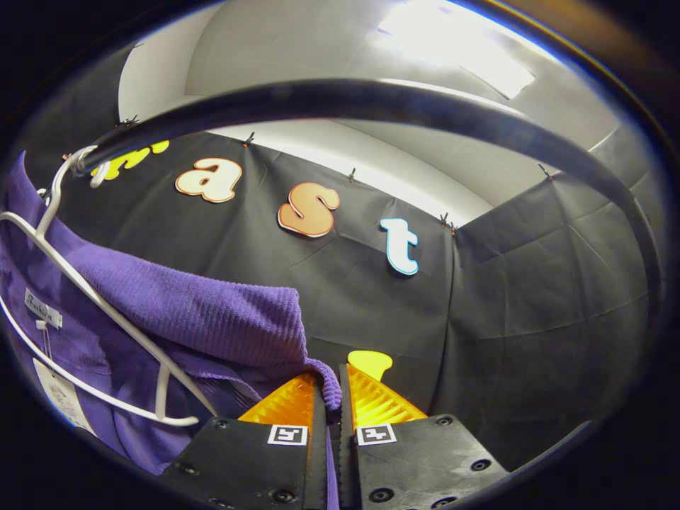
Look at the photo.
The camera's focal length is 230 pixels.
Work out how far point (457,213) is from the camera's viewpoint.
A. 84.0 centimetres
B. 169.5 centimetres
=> B. 169.5 centimetres
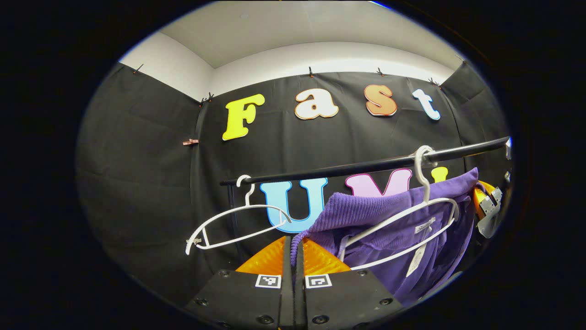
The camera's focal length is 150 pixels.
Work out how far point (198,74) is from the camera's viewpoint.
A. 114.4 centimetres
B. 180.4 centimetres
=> A. 114.4 centimetres
